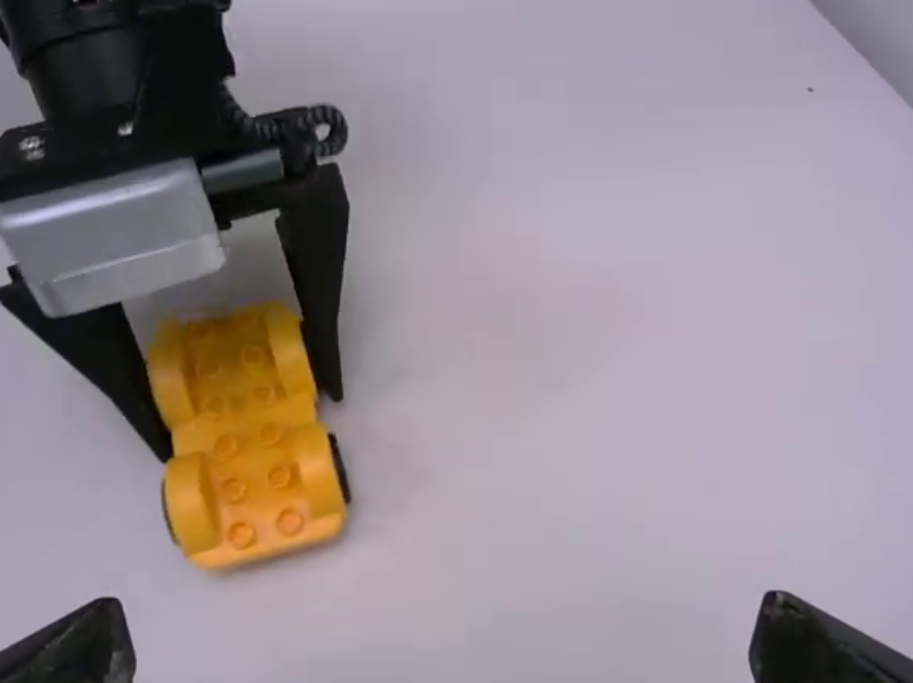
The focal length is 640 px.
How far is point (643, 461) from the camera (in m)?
0.258
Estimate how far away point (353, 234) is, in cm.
29.2
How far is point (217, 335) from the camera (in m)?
0.236
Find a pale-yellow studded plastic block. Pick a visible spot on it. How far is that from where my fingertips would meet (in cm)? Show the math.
Where the fingertips would meet: at (444, 631), depth ≈ 9.5 cm
Pale-yellow studded plastic block: at (251, 487), depth ≈ 21.6 cm
Forward = object depth - fingertip depth = 21.6 - 9.5 = 12.1 cm
Right of the fingertips ≈ -6.5 cm
Down from the fingertips ≈ -0.5 cm
Distance = √(forward² + right² + down²) = √(12.1² + (-6.5)² + (-0.5)²) = 13.7 cm
